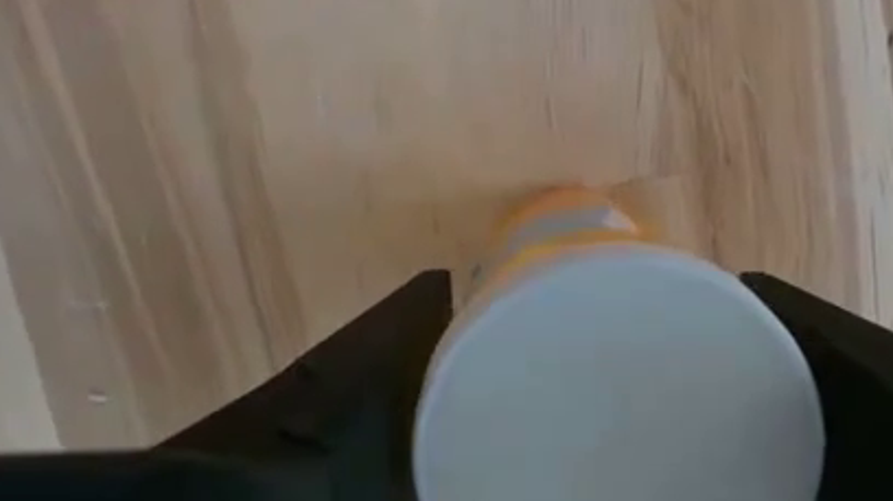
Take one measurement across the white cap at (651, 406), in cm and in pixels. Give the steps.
Real size ≈ 4.2 cm
Edges: (421, 406), (817, 406)
Size in pixels = 817 - 421 = 396 px
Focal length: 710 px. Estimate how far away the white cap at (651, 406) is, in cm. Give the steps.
Distance from the camera = focal length · real size / size in pixels = 710 · 4.2 / 396 = 7.5 cm
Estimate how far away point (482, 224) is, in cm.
14.0
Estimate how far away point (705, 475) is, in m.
0.076
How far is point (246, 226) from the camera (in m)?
0.137
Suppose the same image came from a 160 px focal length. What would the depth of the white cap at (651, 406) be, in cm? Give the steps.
Distance from the camera = focal length · real size / size in pixels = 160 · 4.2 / 396 = 1.7 cm
